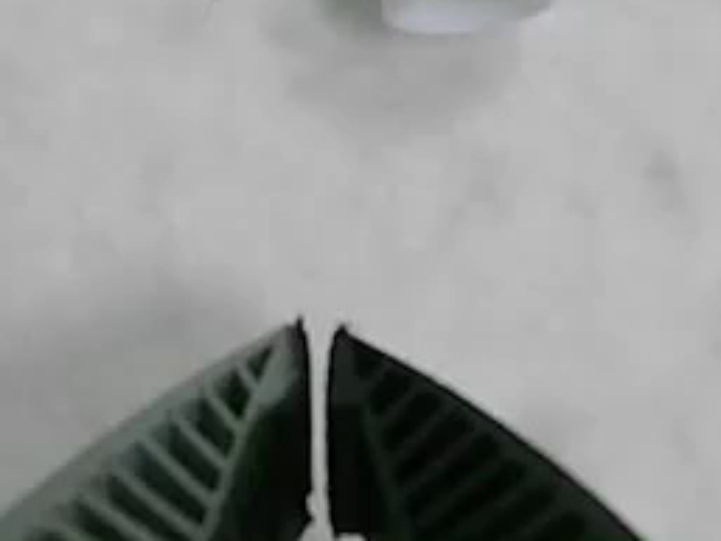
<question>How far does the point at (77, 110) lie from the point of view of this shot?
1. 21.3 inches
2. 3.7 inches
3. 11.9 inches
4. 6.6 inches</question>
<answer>4</answer>
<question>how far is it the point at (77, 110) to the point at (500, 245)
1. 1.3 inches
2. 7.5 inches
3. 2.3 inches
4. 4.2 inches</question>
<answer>3</answer>
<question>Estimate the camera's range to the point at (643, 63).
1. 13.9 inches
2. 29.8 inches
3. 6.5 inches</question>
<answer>3</answer>
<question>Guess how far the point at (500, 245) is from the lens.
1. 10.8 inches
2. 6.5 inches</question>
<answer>2</answer>
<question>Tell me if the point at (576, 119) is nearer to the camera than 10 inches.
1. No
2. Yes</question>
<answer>2</answer>
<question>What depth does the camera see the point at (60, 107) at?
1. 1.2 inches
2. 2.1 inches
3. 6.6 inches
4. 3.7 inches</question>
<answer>3</answer>
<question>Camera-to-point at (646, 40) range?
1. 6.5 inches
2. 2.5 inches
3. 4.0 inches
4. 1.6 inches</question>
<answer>1</answer>
